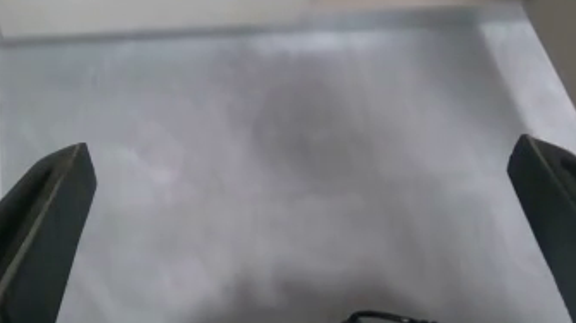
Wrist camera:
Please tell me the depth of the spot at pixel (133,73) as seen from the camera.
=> About 82.1 cm from the camera.
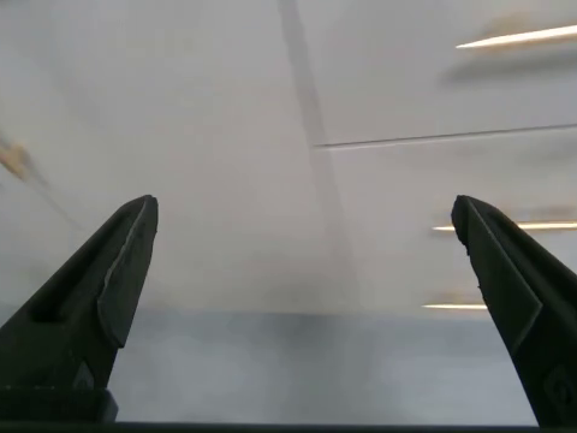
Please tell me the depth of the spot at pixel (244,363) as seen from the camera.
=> About 83.6 cm from the camera.
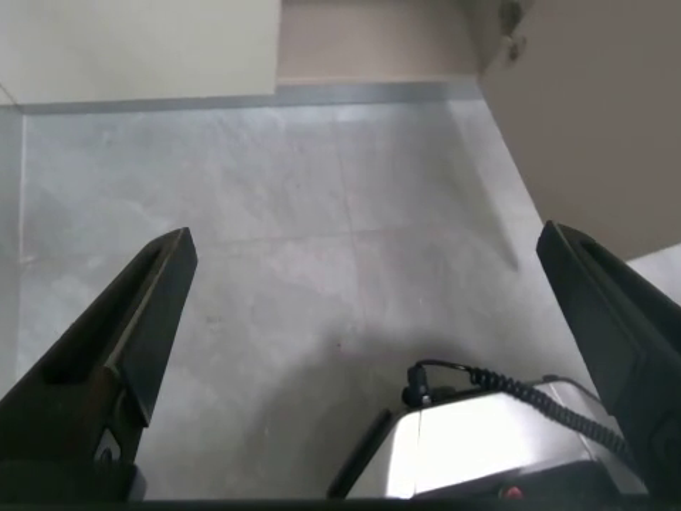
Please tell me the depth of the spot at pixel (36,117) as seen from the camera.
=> About 77.1 cm from the camera.
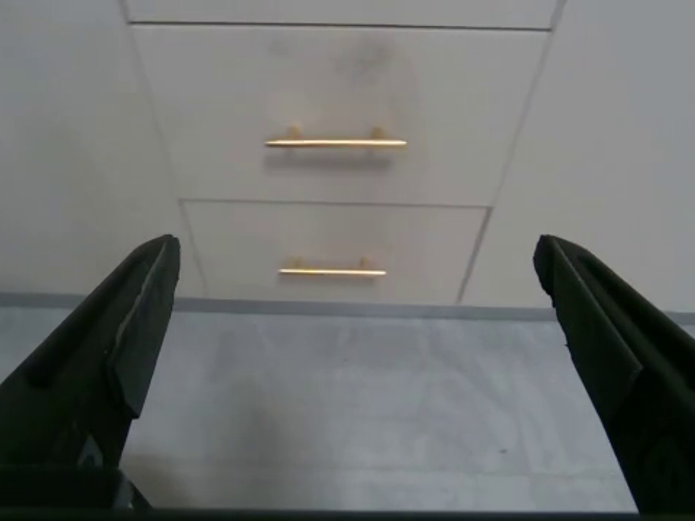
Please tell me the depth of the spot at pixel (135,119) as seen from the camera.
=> About 53.9 cm from the camera.
